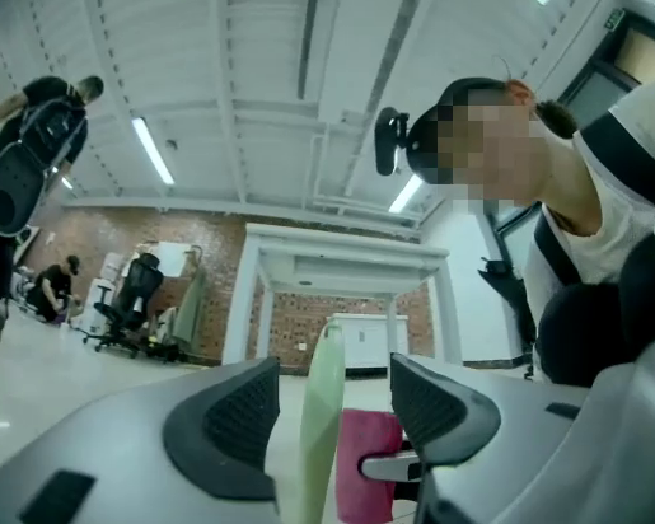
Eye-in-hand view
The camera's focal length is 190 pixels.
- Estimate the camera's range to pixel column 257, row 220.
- The depth is 3.17 metres.
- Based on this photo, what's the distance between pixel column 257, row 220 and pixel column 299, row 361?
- Estimated: 2.34 metres.
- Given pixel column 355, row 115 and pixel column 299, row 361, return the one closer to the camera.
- It's pixel column 355, row 115.
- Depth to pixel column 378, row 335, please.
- Depth: 2.27 metres.
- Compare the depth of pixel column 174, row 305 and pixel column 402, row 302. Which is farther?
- Pixel column 402, row 302 is further.
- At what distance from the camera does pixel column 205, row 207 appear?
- Pixel column 205, row 207 sits about 3.07 metres away.
